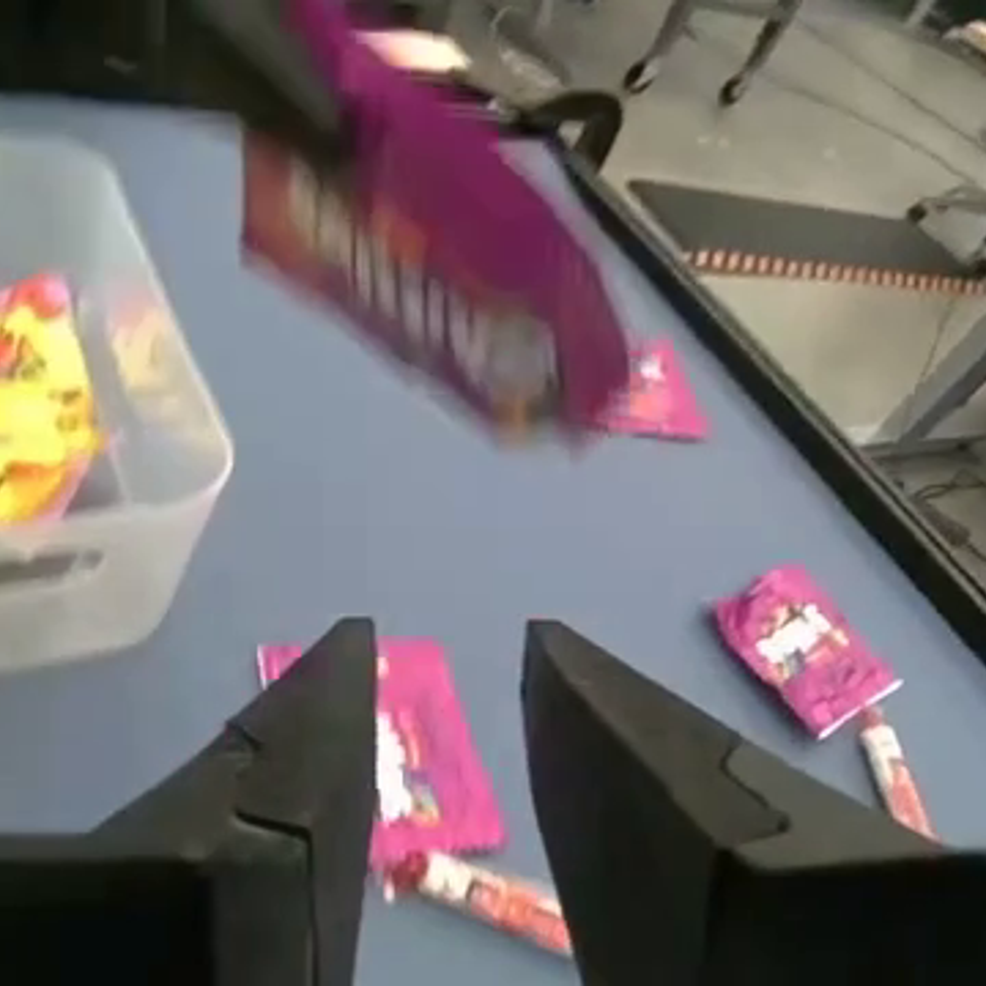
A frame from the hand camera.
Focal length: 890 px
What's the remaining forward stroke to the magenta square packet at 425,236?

around 1.9 in

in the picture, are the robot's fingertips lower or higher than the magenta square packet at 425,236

lower

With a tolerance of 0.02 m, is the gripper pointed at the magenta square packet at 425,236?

no

